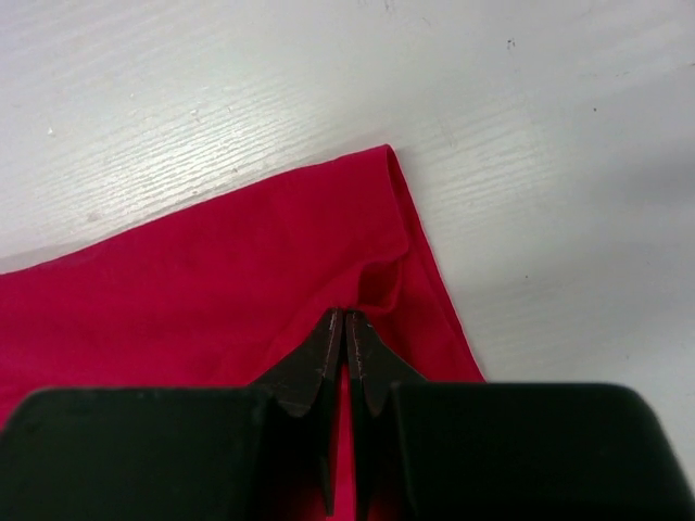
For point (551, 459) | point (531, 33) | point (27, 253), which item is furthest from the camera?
point (27, 253)

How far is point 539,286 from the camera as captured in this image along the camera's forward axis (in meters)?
0.17

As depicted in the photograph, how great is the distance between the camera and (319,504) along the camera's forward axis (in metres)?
0.07

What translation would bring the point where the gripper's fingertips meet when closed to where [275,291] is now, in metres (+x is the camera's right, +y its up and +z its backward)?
(-0.028, 0.008, -0.024)

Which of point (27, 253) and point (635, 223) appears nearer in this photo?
point (635, 223)

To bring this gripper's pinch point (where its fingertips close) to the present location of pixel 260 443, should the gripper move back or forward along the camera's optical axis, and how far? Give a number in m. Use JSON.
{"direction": "back", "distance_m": 0.115}

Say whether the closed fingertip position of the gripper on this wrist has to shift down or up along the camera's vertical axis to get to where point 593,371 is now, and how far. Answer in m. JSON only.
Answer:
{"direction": "down", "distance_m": 0.025}

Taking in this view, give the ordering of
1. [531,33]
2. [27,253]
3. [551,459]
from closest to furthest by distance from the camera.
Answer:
[551,459] → [531,33] → [27,253]

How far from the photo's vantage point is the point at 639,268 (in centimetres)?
16.3

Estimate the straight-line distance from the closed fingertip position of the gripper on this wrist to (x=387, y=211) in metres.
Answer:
0.04

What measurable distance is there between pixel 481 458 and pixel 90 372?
199 mm

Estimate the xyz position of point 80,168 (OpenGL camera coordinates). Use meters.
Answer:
(-0.112, 0.038, -0.181)

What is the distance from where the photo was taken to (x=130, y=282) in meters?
0.18

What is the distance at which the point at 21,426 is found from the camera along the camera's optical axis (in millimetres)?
32

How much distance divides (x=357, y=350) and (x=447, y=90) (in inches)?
4.33

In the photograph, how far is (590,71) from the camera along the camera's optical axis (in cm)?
15.5

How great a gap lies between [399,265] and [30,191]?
0.16 meters

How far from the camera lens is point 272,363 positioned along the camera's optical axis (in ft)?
0.58

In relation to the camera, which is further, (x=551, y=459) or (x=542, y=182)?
(x=542, y=182)

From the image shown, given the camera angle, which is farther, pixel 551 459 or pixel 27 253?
pixel 27 253

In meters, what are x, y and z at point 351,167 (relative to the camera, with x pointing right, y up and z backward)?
(0.003, 0.035, -0.164)

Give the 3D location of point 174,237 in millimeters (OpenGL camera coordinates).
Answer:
(-69, 9, -175)

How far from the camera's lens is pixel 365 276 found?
0.17m

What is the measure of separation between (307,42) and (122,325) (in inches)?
5.44

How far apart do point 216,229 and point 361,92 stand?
0.258ft

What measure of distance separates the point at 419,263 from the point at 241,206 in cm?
7.4

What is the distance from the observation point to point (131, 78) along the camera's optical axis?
0.17 metres
